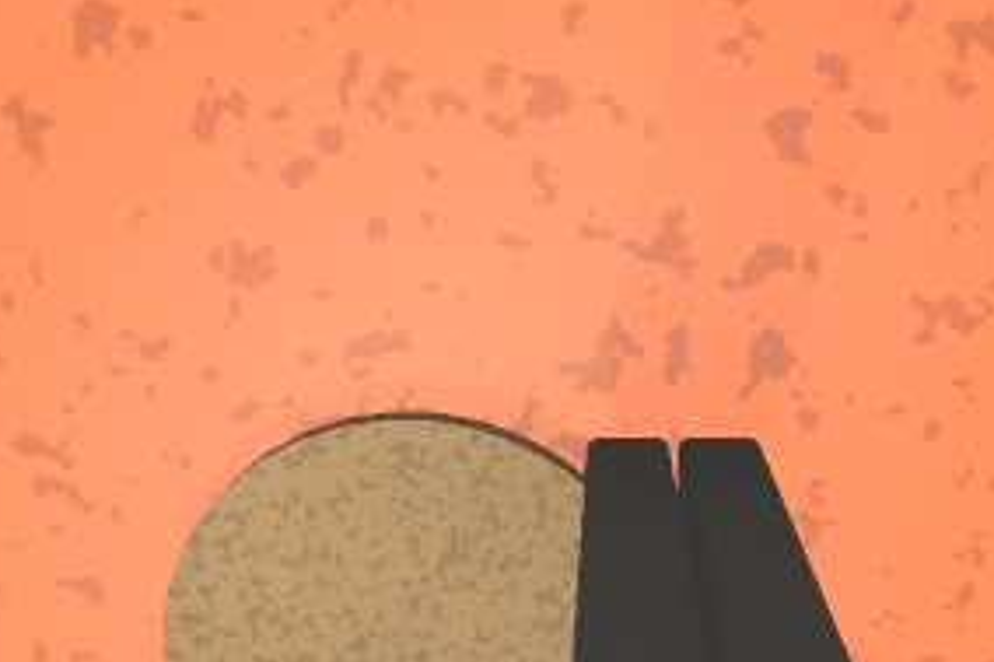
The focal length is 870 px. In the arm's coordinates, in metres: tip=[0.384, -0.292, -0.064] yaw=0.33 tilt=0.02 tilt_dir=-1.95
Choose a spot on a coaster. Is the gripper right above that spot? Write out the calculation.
Coaster: pixel (386, 639)
Going straight down, the gripper lands at: (669, 465)
Offset right in the picture ≈ -0.050 m
Offset up in the picture ≈ -0.031 m
Picture right, in the arm's axes = (cos(yaw), sin(yaw)) = (cos(0.33), sin(0.33)) = (0.946, 0.324)
Picture up, in the arm's axes = (-sin(yaw), cos(yaw)) = (-0.324, 0.946)
Move = offset right × picture right + offset up × picture up = -0.050 × (0.946, 0.324) + (-0.031) × (-0.324, 0.946) = (-0.037, -0.046) m
Goal = tip + move = (0.384, -0.292) + (-0.037, -0.046) = (0.347, -0.338) m
Distance to move = √((-0.037)² + (-0.046)²) = 0.059 m
Lined up (within 0.02 m)? 0.059 ≥ 0.02, so no
